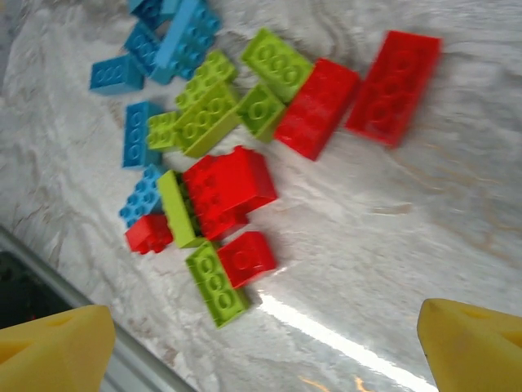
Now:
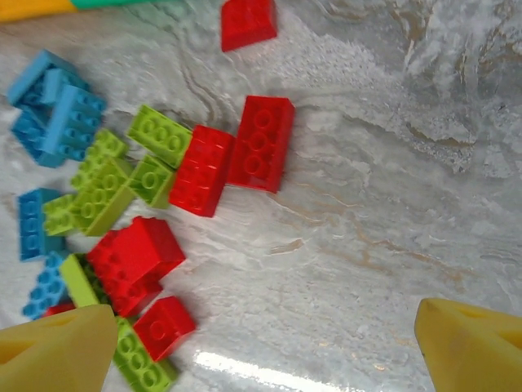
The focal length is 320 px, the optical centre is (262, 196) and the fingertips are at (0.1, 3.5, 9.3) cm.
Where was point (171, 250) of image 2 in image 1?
[266, 186]
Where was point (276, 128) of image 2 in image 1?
[415, 74]
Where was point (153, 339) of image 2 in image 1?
[235, 267]
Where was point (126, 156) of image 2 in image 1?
[233, 82]
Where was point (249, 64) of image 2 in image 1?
out of view
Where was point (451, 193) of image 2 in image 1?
out of view
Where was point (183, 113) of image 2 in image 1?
[302, 43]
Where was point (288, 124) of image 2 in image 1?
[430, 72]
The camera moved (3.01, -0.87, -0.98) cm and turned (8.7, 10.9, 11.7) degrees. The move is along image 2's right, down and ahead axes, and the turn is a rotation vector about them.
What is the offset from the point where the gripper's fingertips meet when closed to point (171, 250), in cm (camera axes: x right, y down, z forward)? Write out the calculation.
Match in image 1: (266, 186)
Lens distortion: small
With the camera's turn undone = (266, 186) rotated by (-8.7, -10.9, -11.7) degrees = (208, 241)
Parallax in x = 208 − 171 = 37 px
Pixels from centre = 208 − 262 = -54 px
Depth = (focal length × move right − pixels from centre × move ahead) ÷ parallax = (320 × 3.01 − (-54) × (-0.98)) ÷ 37 = (963.2 − 52.92) ÷ 37 = 910.28 ÷ 37 = 24.6 cm
Right of the camera = (x − centre x) × depth ÷ focal length = (171 − 262) × 24.6 ÷ 320 = -7.0 cm
Down from the camera = (y − centre y) × depth ÷ focal length = (250 − 196) × 24.6 ÷ 320 = 4.2 cm
From the fingertips = (right, down, depth) − fingertips = (-7.0, 4.2, 24.6) − (0.1, 3.5, 9.3) = (-7.1, 0.7, 15.3) cm
Between the fingers? no
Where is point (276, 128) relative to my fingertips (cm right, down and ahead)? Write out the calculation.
Match in image 1: (415, 74)
Lens distortion: small
With the camera's turn undone = (415, 74) rotated by (-8.7, -10.9, -11.7) degrees = (321, 113)
Parallax in x = 321 − 276 = 45 px
Pixels from centre = 321 − 262 = 59 px
Depth = (focal length × move right − pixels from centre × move ahead) ÷ parallax = (320 × 3.01 − 59 × (-0.98)) ÷ 45 = (963.2 − (-57.82)) ÷ 45 = 1021.02 ÷ 45 = 22.7 cm
Right of the camera = (x − centre x) × depth ÷ focal length = (276 − 262) × 22.7 ÷ 320 = 1.0 cm
Down from the camera = (y − centre y) × depth ÷ focal length = (128 − 196) × 22.7 ÷ 320 = -4.8 cm
From the fingertips = (right, down, depth) − fingertips = (1.0, -4.8, 22.7) − (0.1, 3.5, 9.3) = (0.9, -8.3, 13.4) cm
Between the fingers? no
